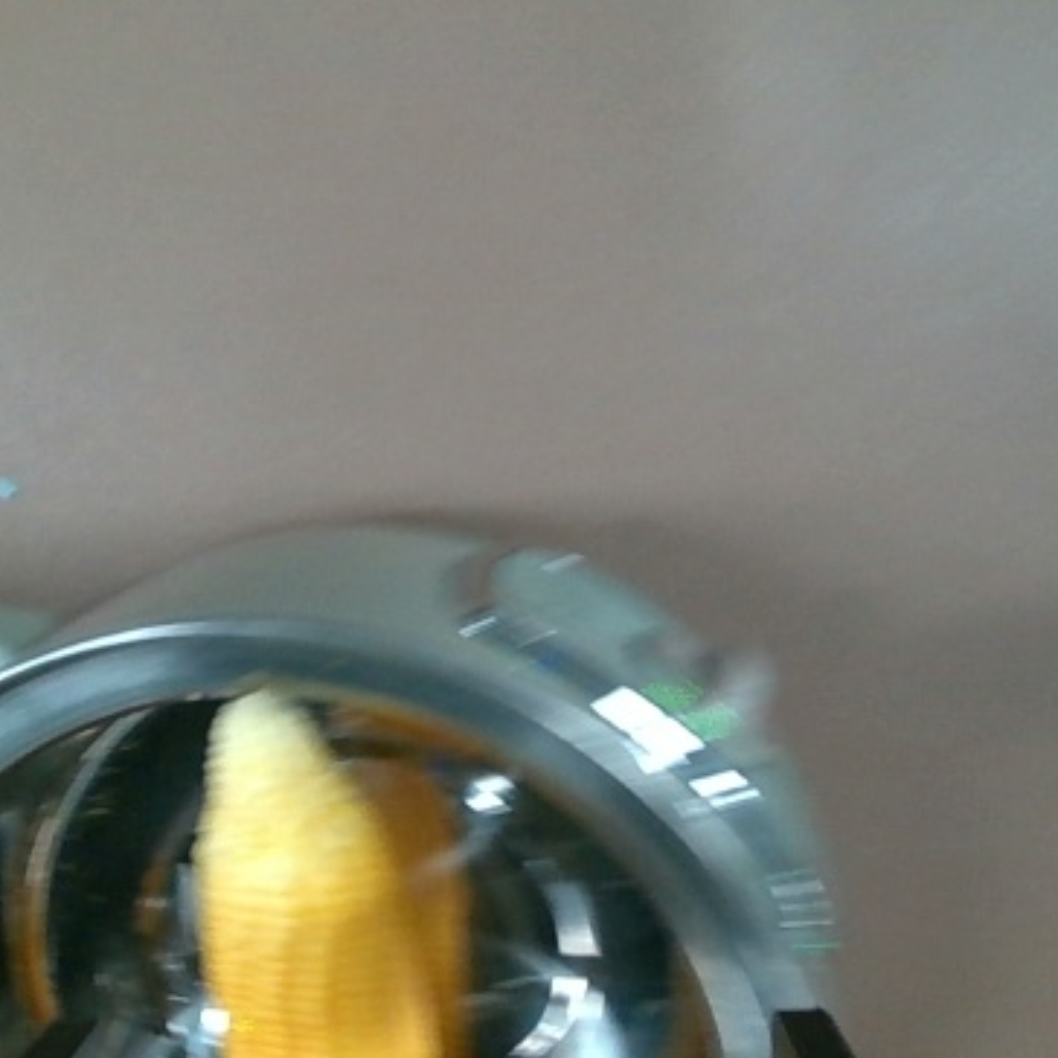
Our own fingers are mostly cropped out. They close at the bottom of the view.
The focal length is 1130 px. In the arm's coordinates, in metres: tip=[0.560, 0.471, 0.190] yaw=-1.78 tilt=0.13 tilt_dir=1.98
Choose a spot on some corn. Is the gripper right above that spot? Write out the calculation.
Corn: at (324, 969)
Spot straight below the gripper: (545, 693)
Error right in the picture ≈ -0.039 m
Error up in the picture ≈ -0.030 m
Picture right, in the arm's axes = (cos(yaw), sin(yaw)) = (cos(-1.78), sin(-1.78)) = (-0.208, -0.978)
Picture up, in the arm's axes = (-sin(yaw), cos(yaw)) = (0.978, -0.208)
Move = error right × picture right + error up × picture up = -0.039 × (-0.208, -0.978) + (-0.030) × (0.978, -0.208) = (-0.021, 0.044) m
Goal = tip + move = (0.560, 0.471) + (-0.021, 0.044) = (0.539, 0.515) m
Distance to move = √((-0.021)² + 0.044²) = 0.049 m
Lined up (within 0.02 m)? 0.049 ≥ 0.02, so no
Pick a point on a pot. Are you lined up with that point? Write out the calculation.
Pot: at (393, 640)
Spot straight below the gripper: (545, 693)
Error right in the picture ≈ -0.019 m
Error up in the picture ≈ 0.044 m
Picture right, in the arm's axes = (cos(yaw), sin(yaw)) = (cos(-1.78), sin(-1.78)) = (-0.208, -0.978)
Picture up, in the arm's axes = (-sin(yaw), cos(yaw)) = (0.978, -0.208)
Move = error right × picture right + error up × picture up = -0.019 × (-0.208, -0.978) + 0.044 × (0.978, -0.208) = (0.047, 0.009) m
Goal = tip + move = (0.560, 0.471) + (0.047, 0.009) = (0.607, 0.480) m
Distance to move = √(0.047² + 0.009²) = 0.048 m
Lined up (within 0.02 m)? 0.048 ≥ 0.02, so no
